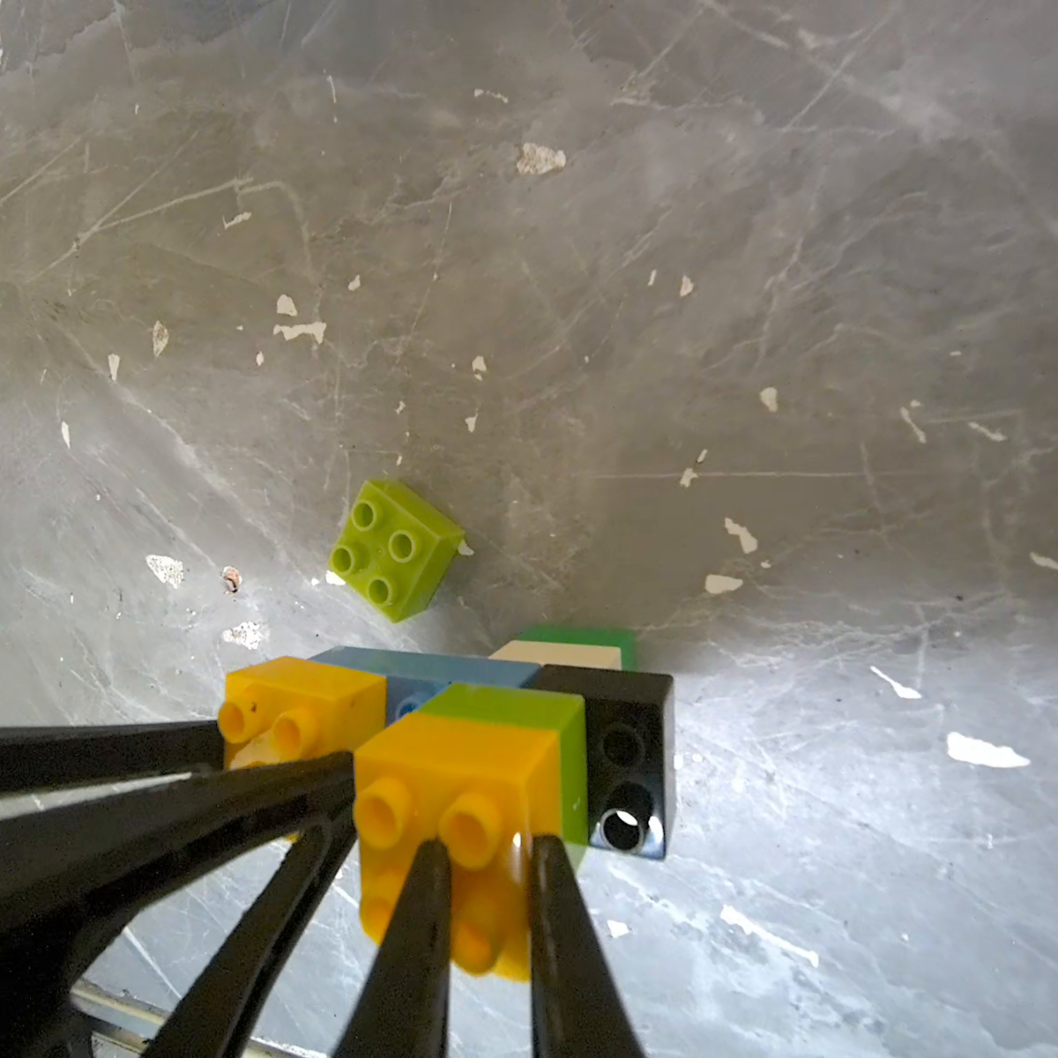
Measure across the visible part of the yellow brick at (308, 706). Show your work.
Real size ≈ 3.9 cm
Edge pixels: (219, 717), (385, 698)
Size in the image = √((385 - 219)² + (717 - 698)²) = 167 px
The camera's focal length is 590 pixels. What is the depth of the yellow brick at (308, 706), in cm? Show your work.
Depth = focal length · real size / size in the image = 590 · 3.9 / 167 = 13.8 cm
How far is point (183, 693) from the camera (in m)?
0.231
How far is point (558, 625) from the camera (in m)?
0.174
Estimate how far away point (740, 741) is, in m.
0.160
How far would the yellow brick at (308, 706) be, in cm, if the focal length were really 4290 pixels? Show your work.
Depth = focal length · real size / size in the image = 4290 · 3.9 / 167 = 100.2 cm
